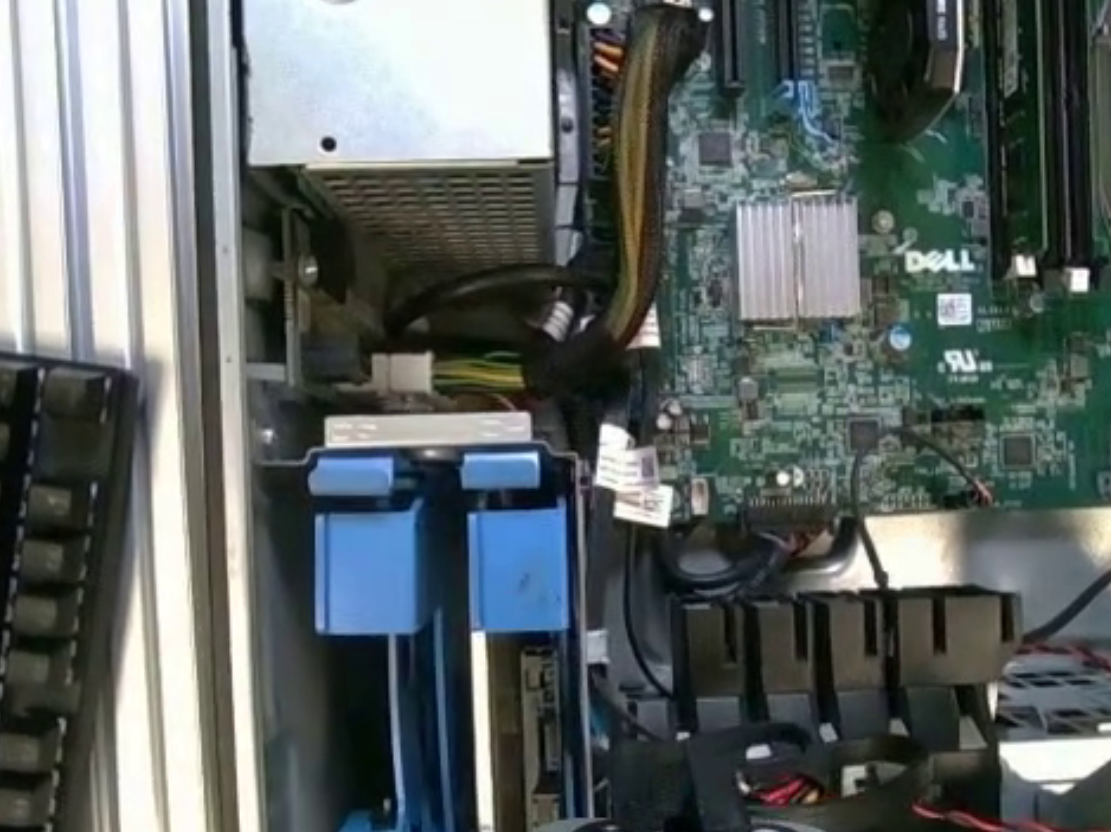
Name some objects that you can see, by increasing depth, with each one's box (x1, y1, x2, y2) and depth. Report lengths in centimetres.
black cable bundle: [384, 263, 609, 339], 25.9 cm
black cable bundle: [526, 5, 706, 393], 26.1 cm
silver heatsink: [734, 194, 865, 322], 33.4 cm
black cable bundle: [654, 531, 791, 597], 33.5 cm

